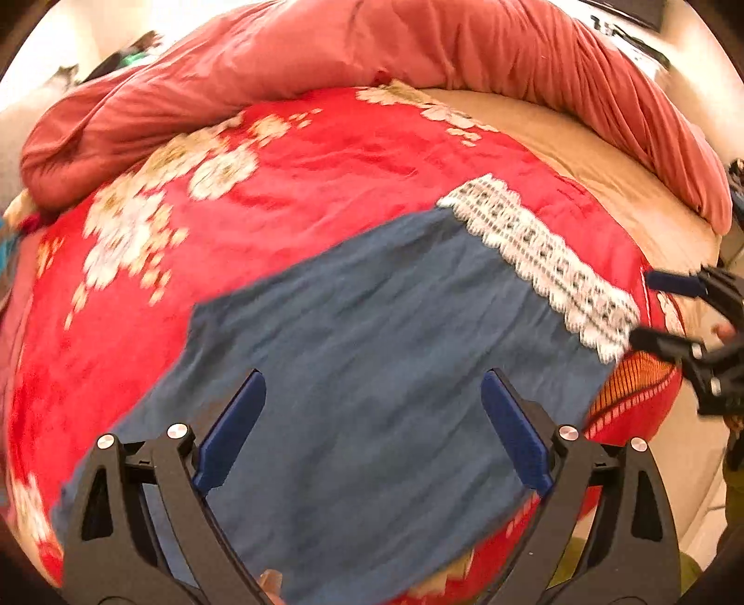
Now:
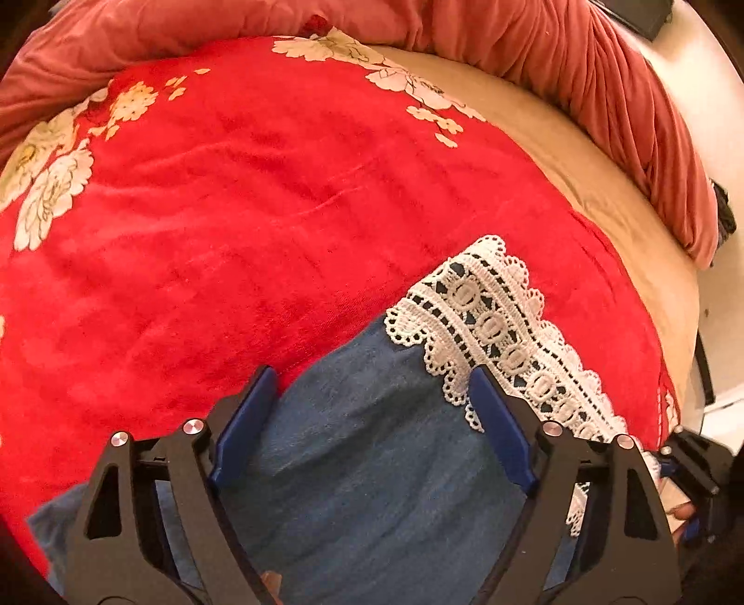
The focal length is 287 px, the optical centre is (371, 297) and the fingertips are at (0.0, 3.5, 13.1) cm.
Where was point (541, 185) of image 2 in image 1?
[532, 162]
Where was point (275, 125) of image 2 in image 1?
[374, 141]
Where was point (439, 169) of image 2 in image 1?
[466, 156]
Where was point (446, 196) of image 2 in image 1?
[469, 168]
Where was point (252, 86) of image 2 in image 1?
[354, 120]
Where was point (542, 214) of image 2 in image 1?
[528, 174]
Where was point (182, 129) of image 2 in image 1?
[316, 143]
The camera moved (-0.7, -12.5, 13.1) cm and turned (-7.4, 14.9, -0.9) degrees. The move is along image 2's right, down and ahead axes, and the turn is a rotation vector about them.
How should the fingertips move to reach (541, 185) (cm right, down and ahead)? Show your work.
In image 1: (532, 162)
Lens distortion: too large to triangulate
Depth ≈ 19.4 cm
Right of the camera ≈ 14.1 cm
Down from the camera ≈ -9.3 cm
Offset = (right, down, depth) − fingertips = (14.1, -9.3, 19.4) − (0.0, 3.5, 13.1) = (14.1, -12.8, 6.3) cm
Between the fingers? no
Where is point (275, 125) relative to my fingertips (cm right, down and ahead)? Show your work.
In image 1: (374, 141)
Lens distortion: significant, but it mostly cancels in the depth
With the camera's turn undone = (374, 141) rotated by (7.4, -14.9, 0.9) degrees = (298, 82)
Parallax in y = 82 − 125 = -43 px
Pixels from centre = 82 − 297 = -215 px
Depth = (focal length × move down − pixels from centre × move ahead) ÷ parallax = (287 × (-12.5) − (-215) × 13.1) ÷ (-43) = (-3587.5 − (-2816.5)) ÷ (-43) = -771 ÷ (-43) = 17.9 cm
Right of the camera ≈ -7.2 cm
Down from the camera ≈ -13.0 cm
Offset = (right, down, depth) − fingertips = (-7.2, -13.0, 17.9) − (0.0, 3.5, 13.1) = (-7.2, -16.5, 4.8) cm
Between the fingers? no
